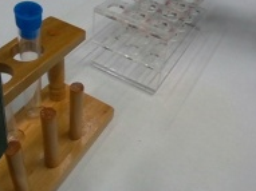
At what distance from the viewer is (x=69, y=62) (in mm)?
322

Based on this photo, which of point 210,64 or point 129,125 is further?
point 210,64

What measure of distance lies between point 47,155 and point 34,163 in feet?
0.065

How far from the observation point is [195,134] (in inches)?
10.78

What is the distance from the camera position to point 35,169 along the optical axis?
21.4 centimetres

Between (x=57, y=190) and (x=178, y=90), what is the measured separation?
0.161 meters

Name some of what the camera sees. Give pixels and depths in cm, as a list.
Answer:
- wooden rack [48,114]: 17.8 cm

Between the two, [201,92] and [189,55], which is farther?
[189,55]

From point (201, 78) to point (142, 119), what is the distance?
9.6cm

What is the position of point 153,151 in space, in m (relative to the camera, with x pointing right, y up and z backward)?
(0.022, -0.048, -0.255)

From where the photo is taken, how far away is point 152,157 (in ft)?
0.825

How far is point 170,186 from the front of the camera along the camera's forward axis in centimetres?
23.5

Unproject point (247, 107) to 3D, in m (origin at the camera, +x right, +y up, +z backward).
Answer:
(0.123, -0.012, -0.306)

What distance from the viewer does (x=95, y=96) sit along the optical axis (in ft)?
0.953

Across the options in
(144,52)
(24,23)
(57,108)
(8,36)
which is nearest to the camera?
(24,23)

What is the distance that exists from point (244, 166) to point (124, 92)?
0.423ft

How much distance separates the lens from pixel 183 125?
0.917 ft

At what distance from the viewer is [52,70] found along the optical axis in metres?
0.233
